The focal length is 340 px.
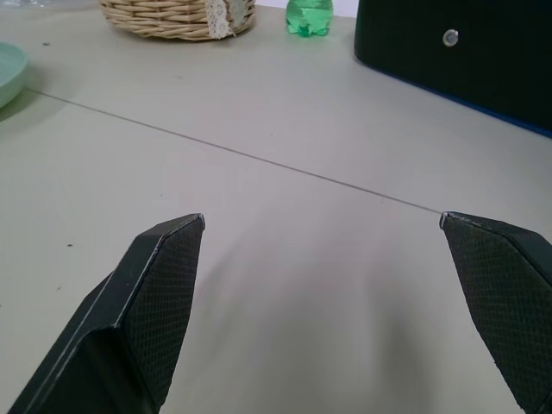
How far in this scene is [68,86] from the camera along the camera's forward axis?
1.046 feet

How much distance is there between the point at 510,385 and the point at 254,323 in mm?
93

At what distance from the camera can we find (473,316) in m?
0.09

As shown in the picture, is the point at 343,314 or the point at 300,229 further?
the point at 300,229

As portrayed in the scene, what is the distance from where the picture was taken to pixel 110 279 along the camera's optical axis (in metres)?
0.07

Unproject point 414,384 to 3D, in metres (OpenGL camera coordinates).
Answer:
(0.053, -0.065, -0.124)

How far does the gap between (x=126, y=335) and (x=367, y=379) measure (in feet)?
0.34

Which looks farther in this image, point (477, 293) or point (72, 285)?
point (72, 285)

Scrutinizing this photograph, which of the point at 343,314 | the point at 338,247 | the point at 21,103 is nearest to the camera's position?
the point at 343,314

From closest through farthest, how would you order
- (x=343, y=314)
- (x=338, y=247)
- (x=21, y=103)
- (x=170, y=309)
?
(x=170, y=309) → (x=343, y=314) → (x=338, y=247) → (x=21, y=103)

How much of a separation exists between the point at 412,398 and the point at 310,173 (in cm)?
14.7

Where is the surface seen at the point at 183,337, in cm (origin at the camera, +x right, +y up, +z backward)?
(-2.1, -3.1, -8.1)

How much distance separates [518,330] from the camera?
6.9 centimetres

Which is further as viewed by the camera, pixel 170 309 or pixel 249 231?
pixel 249 231

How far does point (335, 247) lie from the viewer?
177 mm

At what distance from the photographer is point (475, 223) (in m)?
0.09

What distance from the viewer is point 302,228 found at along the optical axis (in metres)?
0.19

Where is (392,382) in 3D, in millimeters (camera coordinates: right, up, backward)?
(45, -66, -126)

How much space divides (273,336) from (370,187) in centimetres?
12.2

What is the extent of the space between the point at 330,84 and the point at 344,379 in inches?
11.54

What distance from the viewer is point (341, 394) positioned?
0.405 ft

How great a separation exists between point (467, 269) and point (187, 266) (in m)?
0.07

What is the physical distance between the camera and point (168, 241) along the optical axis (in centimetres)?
7.6
